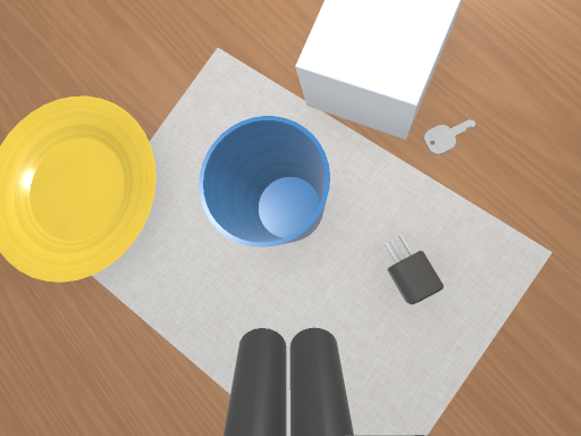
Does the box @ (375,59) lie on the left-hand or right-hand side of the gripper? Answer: right
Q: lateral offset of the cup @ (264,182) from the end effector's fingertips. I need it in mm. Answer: left by 20 mm
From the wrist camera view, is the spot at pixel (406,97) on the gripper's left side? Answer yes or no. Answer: no
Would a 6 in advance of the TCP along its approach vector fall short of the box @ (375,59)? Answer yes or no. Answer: yes
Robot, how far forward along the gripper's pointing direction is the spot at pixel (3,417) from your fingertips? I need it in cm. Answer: 21.1 cm
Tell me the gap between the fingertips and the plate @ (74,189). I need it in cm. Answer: 37.2 cm
